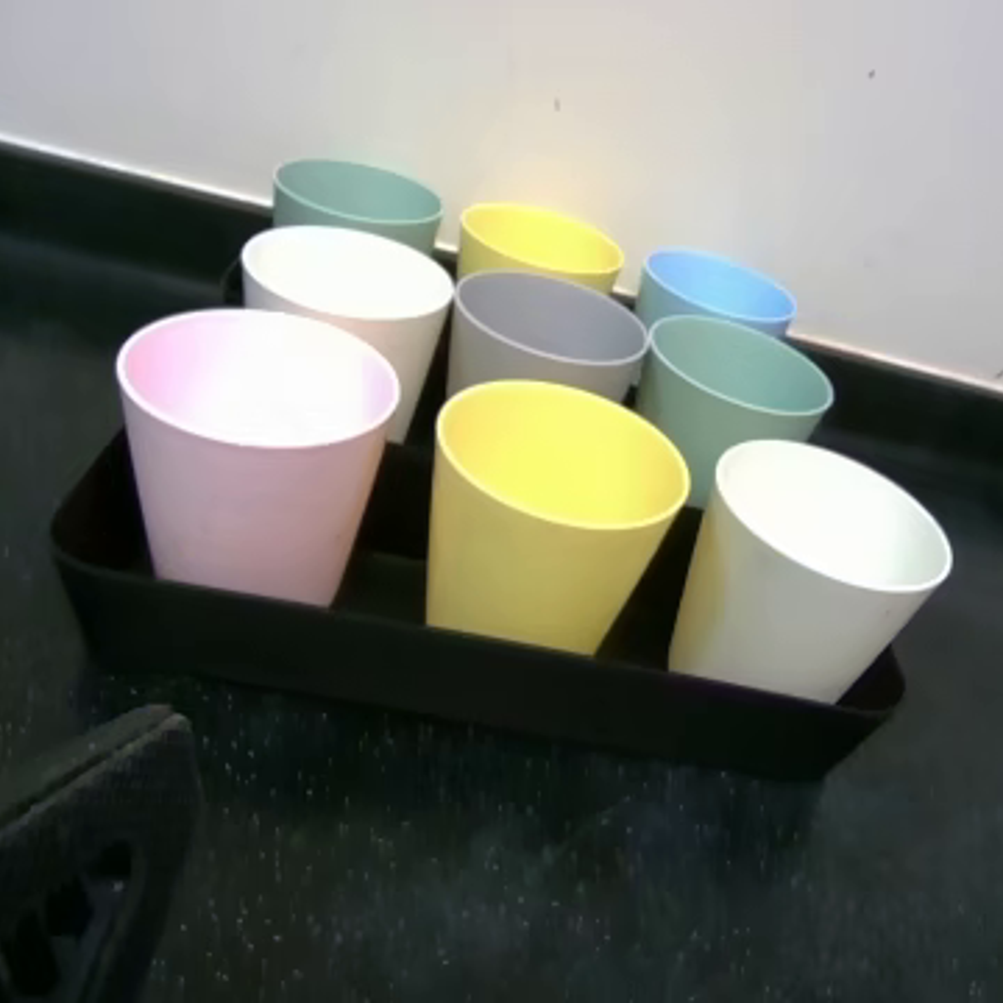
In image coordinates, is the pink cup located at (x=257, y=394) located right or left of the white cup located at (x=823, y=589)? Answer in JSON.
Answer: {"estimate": "left"}
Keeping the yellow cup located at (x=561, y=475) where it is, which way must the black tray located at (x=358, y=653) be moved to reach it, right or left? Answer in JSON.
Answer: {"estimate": "right"}
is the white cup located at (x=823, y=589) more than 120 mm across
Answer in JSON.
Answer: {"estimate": false}
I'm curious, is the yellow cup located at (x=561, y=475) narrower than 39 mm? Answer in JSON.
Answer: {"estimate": false}
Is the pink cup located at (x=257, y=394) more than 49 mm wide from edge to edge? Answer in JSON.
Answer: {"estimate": true}
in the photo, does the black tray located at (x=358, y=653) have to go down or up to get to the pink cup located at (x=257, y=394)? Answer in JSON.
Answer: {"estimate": "up"}
